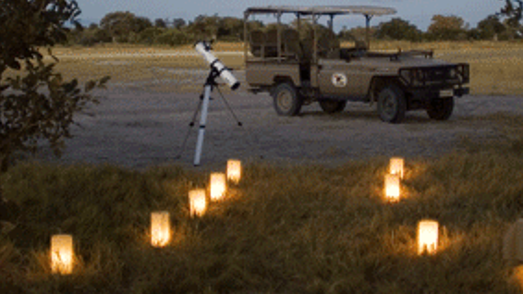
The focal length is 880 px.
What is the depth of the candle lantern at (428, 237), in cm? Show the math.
Endpoints: (428, 219), (427, 254)
Real size ≈ 25.2 cm
Apparent size = √((428 − 427)² + (254 − 219)²) = 35 px
Depth = focal length × real size ÷ apparent size = 880 × 25.2 ÷ 35 = 633.6 cm
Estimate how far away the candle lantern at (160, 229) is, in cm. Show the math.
Endpoints: (160, 211), (161, 247)
Real size ≈ 27.5 cm
Apparent size = √((161 − 160)² + (247 − 211)²) = 36 px
Depth = focal length × real size ÷ apparent size = 880 × 27.5 ÷ 36 = 672.2 cm
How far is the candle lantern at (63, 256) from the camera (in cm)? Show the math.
Endpoints: (62, 233), (62, 274)
Real size ≈ 27.9 cm
Apparent size = 274 − 233 = 41 px
Depth = focal length × real size ÷ apparent size = 880 × 27.9 ÷ 41 = 598.8 cm
